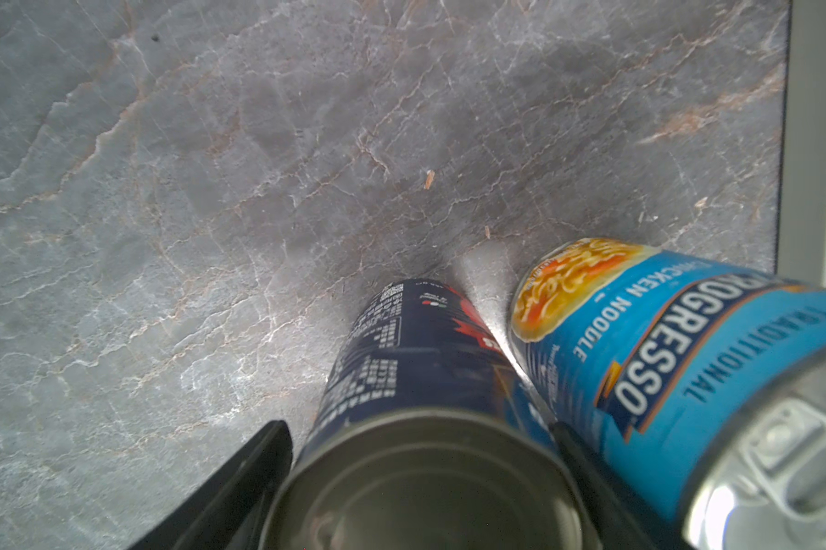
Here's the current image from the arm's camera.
<question>fingers to the blue-labelled can located at x=685, y=358 how far</question>
<answer>7.4 centimetres</answer>
